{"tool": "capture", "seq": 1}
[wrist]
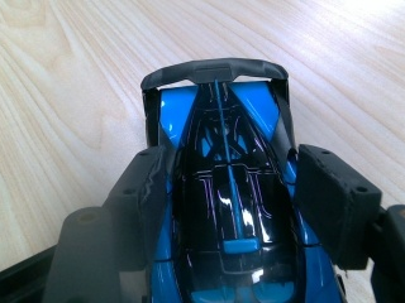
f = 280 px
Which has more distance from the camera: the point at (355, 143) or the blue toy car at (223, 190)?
Probably the point at (355, 143).
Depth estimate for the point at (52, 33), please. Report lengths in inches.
That's 8.1 inches.
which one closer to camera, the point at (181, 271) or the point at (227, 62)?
The point at (181, 271), I think.
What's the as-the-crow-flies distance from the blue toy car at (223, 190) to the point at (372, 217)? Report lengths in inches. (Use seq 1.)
Roughly 1.6 inches.
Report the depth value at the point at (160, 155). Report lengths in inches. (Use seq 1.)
I'd estimate 3.4 inches.
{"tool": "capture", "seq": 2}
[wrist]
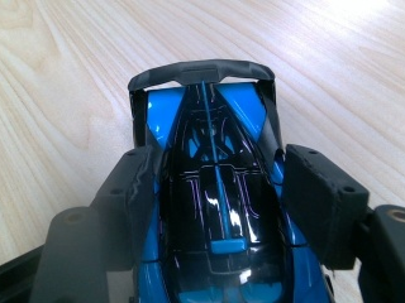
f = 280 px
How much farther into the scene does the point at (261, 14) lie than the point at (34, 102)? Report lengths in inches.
Depth difference is 1.7 inches.
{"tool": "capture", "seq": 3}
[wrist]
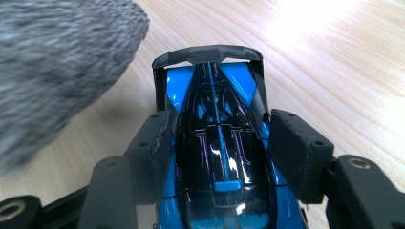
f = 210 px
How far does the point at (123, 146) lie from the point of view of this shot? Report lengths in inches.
The point at (123, 146) sits about 5.3 inches away.
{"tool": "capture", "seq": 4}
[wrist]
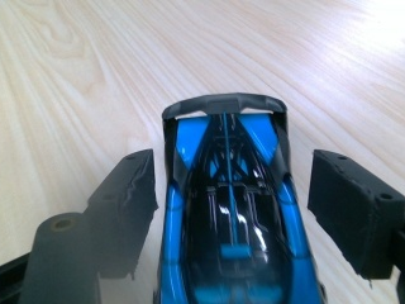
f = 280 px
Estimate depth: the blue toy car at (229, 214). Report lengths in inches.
Its depth is about 4.5 inches.
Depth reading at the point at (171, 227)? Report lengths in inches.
It's 4.7 inches away.
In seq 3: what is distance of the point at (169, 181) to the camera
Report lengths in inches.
3.3 inches.
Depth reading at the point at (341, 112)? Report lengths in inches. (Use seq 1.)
Depth: 6.1 inches.
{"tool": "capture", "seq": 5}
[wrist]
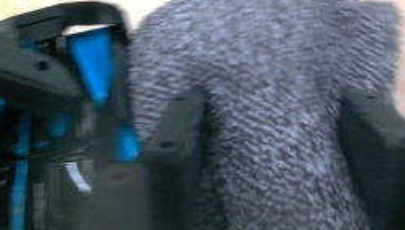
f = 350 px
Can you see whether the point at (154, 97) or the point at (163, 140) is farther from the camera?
The point at (154, 97), I'd say.
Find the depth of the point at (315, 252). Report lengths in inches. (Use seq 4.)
5.3 inches.
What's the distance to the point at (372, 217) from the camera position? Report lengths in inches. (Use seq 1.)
2.5 inches from the camera.
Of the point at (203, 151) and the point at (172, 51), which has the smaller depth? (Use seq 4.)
That would be the point at (203, 151).
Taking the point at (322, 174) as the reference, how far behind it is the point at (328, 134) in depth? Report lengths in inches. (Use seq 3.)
About 2.7 inches further away.
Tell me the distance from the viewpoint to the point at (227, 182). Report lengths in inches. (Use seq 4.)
Its depth is about 4.9 inches.
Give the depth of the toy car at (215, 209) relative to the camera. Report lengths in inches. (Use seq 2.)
Estimated at 3.2 inches.
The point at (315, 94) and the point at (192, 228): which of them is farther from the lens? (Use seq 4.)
The point at (315, 94) sits farther back.
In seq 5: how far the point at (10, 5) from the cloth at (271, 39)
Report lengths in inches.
5.9 inches
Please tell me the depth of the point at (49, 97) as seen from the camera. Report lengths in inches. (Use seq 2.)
Around 6.6 inches.
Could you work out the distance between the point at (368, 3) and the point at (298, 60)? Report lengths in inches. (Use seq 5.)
Straight line: 1.4 inches.
